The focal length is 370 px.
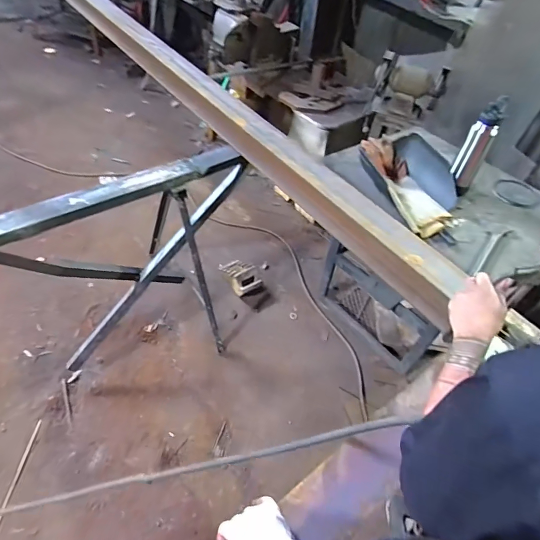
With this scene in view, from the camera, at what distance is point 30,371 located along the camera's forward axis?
57.13 inches

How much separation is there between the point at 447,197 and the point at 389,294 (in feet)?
1.336

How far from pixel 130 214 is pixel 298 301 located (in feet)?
3.350

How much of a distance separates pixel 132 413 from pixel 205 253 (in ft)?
3.038

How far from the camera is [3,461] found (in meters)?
1.240

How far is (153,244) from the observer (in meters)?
1.807

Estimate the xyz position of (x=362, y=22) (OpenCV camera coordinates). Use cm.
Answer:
(56.8, -152.3, 228.6)

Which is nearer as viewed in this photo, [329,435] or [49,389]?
[329,435]

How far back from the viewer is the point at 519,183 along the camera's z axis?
1323 millimetres

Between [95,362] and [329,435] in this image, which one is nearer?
[329,435]

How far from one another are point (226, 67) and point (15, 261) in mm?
1559

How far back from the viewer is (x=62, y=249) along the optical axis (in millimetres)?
1828

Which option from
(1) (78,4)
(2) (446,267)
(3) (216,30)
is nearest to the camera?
(2) (446,267)

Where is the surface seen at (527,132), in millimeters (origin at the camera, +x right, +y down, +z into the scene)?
(1063, -567, 1528)

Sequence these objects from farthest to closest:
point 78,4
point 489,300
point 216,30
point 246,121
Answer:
point 78,4 > point 216,30 > point 246,121 > point 489,300

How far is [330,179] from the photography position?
1158 mm

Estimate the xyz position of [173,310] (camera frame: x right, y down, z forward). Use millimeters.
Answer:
(-441, 186, 1698)

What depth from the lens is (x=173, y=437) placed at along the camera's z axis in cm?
134.2

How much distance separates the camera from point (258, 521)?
1.716ft

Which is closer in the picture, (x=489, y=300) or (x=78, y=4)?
(x=489, y=300)

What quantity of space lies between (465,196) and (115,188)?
117.5 centimetres

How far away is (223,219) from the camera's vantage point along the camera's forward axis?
1.983 m

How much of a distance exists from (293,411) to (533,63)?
1.696 m
